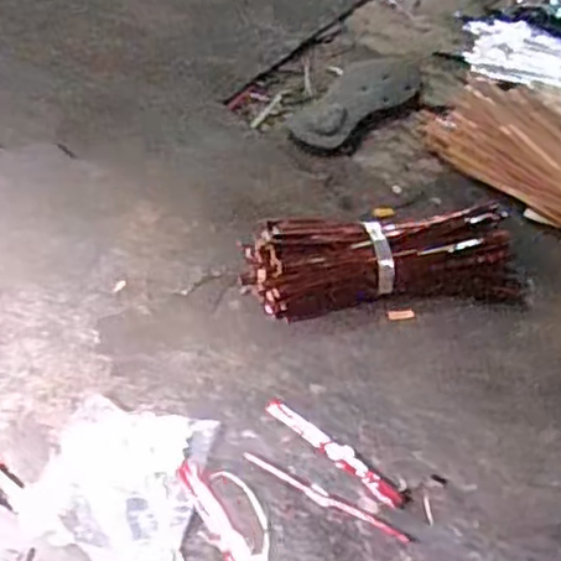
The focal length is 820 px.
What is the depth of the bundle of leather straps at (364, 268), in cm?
79.4
